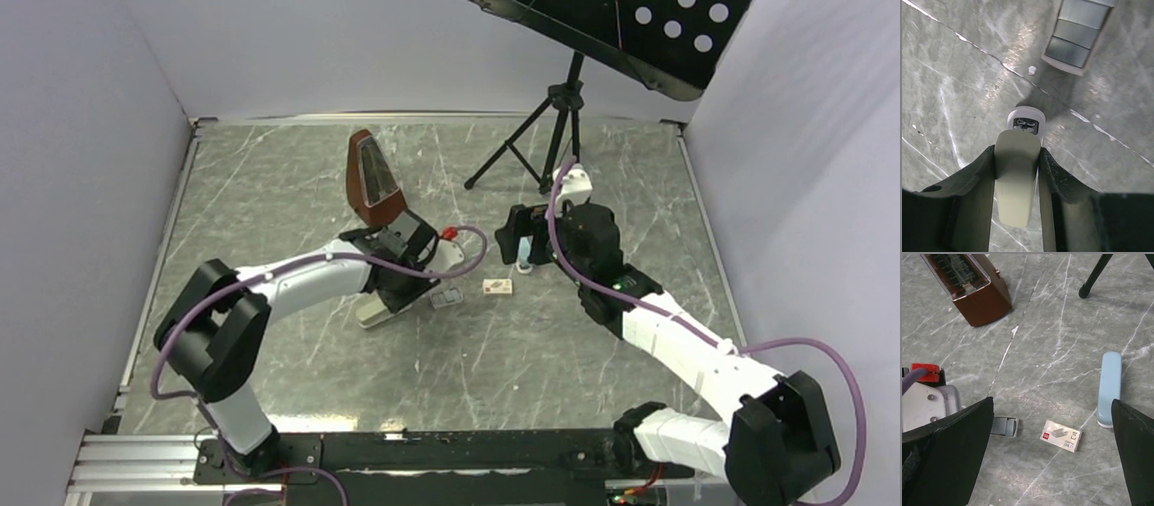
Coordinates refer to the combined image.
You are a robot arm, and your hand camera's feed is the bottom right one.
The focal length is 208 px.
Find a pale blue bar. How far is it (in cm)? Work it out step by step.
Location: (1110, 388)
Edge pixels: (1099, 388), (1120, 390)
Size in pixels = sqrt((1120 - 1099)**2 + (390 - 388)**2) = 21 px
True size ~ 2.8 cm
Depth = focal length * true size / size in pixels = 208 * 2.8 / 21 = 27.7 cm
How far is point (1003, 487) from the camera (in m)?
0.309
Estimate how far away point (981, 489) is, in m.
0.315
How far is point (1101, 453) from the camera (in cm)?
29.3
